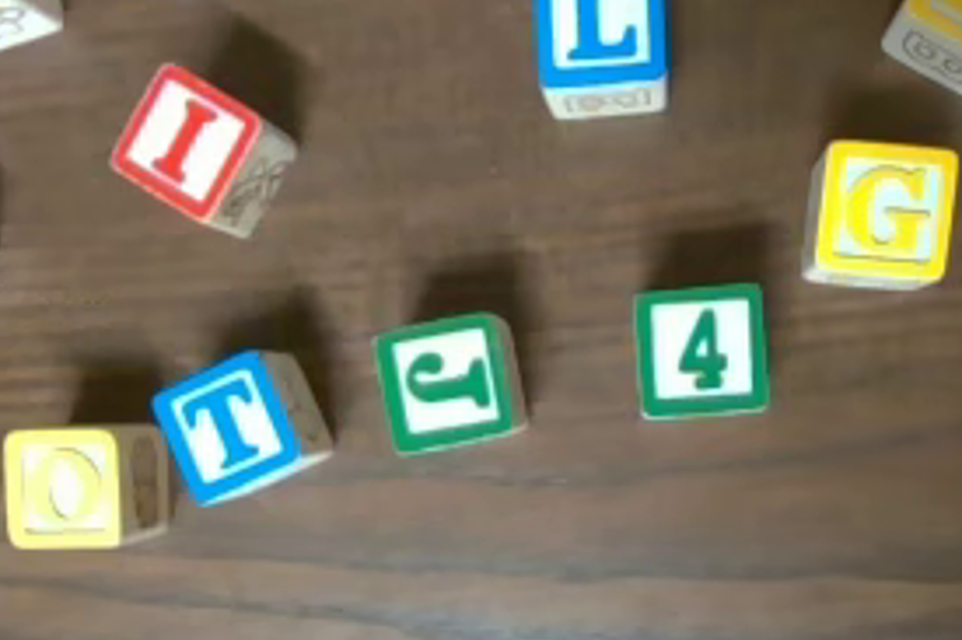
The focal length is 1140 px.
**Question:** In the photo, compared with the cube at (243, 424), is the wooden block at (204, 155) down or up?
**Answer:** up

**Question:** If the fingers spread to 0.02 m, is the cube at (243, 424) too wide for them?
**Answer:** yes

**Question:** To sit in the horizontal centre of the image, should the cube at (243, 424) move right or left?
**Answer:** right

